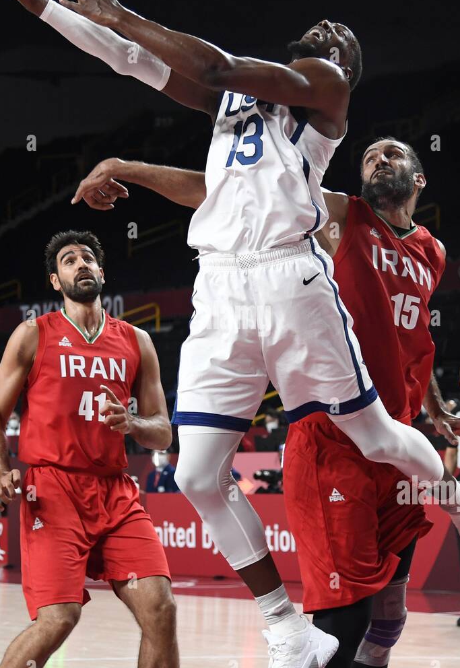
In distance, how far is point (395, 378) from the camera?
4016mm

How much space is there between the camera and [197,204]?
13.3 ft

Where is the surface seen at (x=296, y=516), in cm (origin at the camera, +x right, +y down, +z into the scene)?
(22, 61, 386)

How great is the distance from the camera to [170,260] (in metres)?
26.7

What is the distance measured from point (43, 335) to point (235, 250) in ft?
5.03

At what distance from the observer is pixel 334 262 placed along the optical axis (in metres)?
4.03

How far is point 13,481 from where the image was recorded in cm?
439

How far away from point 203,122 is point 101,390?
78.2ft

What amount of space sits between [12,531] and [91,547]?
35.6ft

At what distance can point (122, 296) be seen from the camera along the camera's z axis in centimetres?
2455

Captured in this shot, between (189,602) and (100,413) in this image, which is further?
(189,602)

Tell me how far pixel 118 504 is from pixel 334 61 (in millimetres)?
1986

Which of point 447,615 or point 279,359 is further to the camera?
point 447,615

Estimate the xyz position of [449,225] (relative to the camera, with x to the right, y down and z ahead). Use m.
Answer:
(4.37, -2.15, 23.06)

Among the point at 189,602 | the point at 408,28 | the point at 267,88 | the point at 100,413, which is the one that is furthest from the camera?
the point at 408,28

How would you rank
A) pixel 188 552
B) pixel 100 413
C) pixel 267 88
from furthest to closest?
pixel 188 552 > pixel 100 413 > pixel 267 88

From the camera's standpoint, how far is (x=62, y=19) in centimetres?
367

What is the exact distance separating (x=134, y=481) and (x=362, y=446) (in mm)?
1595

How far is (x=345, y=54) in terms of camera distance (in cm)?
399

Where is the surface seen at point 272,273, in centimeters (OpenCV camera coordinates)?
(13, -19, 358)

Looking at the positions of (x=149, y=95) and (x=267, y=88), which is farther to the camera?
(x=149, y=95)

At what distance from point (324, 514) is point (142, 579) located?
42.1 inches

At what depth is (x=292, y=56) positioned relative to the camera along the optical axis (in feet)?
13.2
